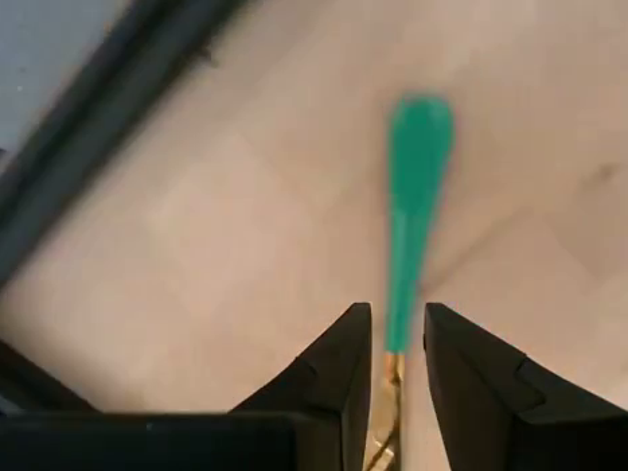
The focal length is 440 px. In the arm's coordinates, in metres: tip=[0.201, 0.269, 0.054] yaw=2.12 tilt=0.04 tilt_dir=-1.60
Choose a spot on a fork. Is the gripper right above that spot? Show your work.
Fork: at (410, 214)
Going straight down, the gripper lands at: (398, 249)
Offset right in the image: about 0.005 m
Offset up in the image: about 0.014 m
Image right, in the arm's axes = (cos(yaw), sin(yaw)) = (cos(2.12), sin(2.12)) = (-0.522, 0.853)
Image up, in the arm's axes = (-sin(yaw), cos(yaw)) = (-0.853, -0.522)
Move = offset right * image right + offset up * image up = 0.005 * (-0.522, 0.853) + 0.014 * (-0.853, -0.522) = (-0.015, -0.003) m
Goal = tip + move = (0.201, 0.269) + (-0.015, -0.003) = (0.186, 0.266) m
Length of the move = sqrt((-0.015)^2 + (-0.003)^2) = 0.015 m
Lined up (within 0.02 m)? 0.015 < 0.02, so yes
